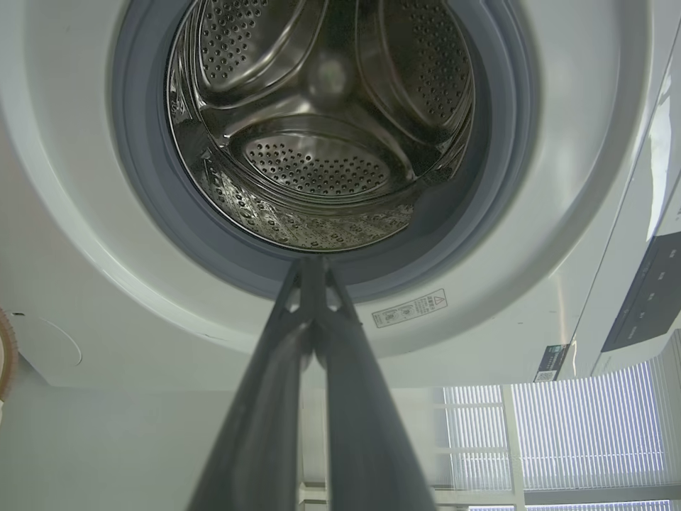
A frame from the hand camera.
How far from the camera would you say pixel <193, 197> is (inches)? Roughly 14.8 inches.
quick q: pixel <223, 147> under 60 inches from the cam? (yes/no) Yes
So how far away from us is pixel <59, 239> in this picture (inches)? 12.8 inches.
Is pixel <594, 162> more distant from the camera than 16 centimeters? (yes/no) Yes
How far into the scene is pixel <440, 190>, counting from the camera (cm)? 36.9 centimeters, roughly.
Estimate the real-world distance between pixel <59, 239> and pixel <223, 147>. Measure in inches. 16.5 inches or so.
